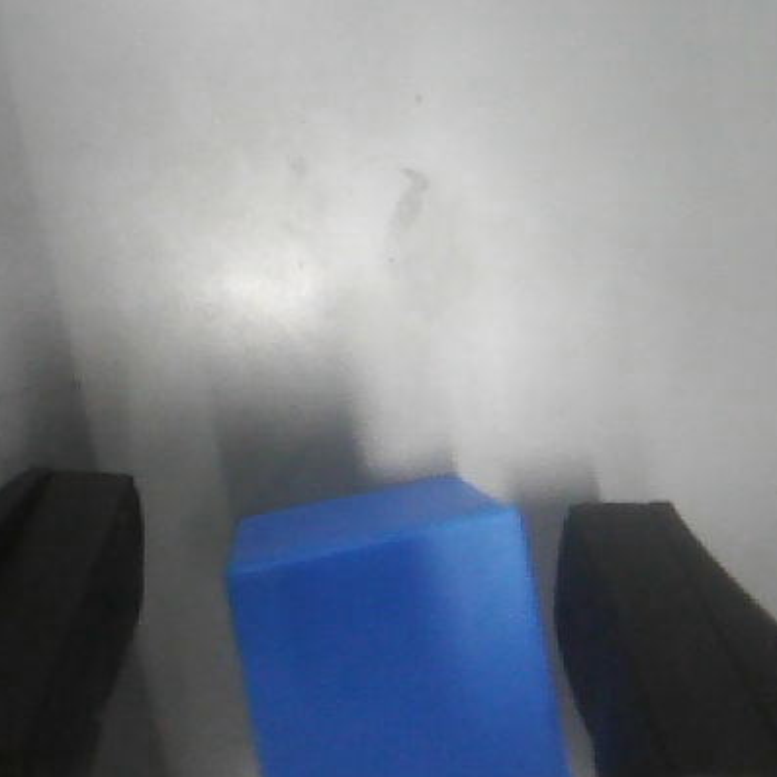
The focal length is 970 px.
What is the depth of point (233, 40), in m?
0.146
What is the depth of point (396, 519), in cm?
11.9
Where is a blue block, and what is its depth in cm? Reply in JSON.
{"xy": [400, 691], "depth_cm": 10.9}
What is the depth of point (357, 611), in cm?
10.9
